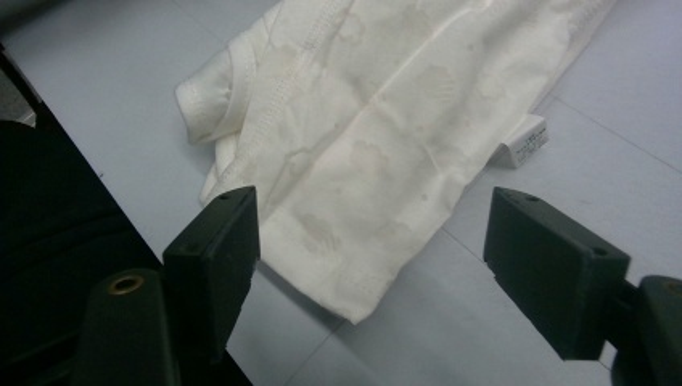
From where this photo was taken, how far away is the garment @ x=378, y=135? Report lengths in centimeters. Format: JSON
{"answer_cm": 15.7}
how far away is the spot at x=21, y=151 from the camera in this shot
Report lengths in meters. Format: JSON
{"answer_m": 0.249}
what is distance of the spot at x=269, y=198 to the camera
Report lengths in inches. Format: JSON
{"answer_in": 6.0}
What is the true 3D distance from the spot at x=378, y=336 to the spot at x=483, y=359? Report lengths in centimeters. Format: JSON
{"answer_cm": 4.3}
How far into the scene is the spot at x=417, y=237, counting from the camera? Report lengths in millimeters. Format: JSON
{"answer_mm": 148}
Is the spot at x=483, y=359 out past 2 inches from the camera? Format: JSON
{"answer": true}
